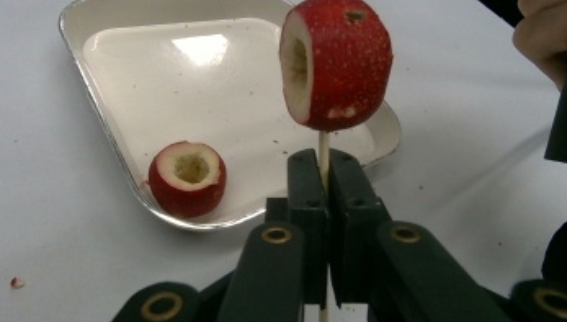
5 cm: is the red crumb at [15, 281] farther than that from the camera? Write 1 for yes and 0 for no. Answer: 1
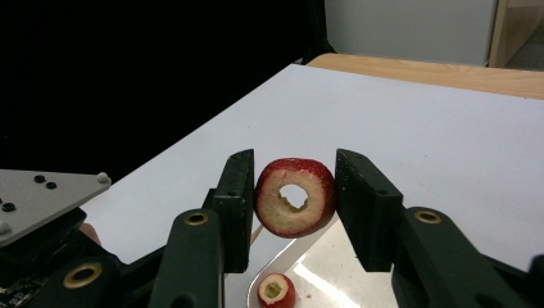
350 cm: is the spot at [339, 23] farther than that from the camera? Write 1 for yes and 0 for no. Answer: 0
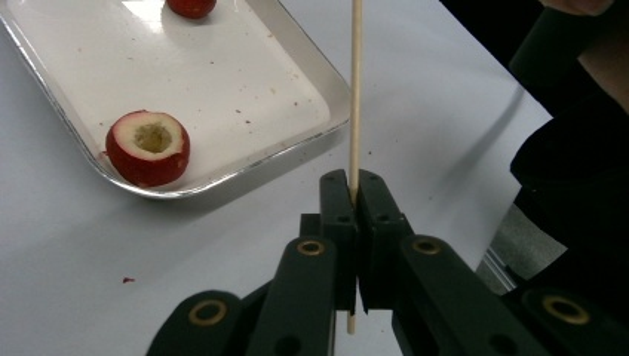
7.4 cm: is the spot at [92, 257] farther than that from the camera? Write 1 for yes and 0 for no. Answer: 1
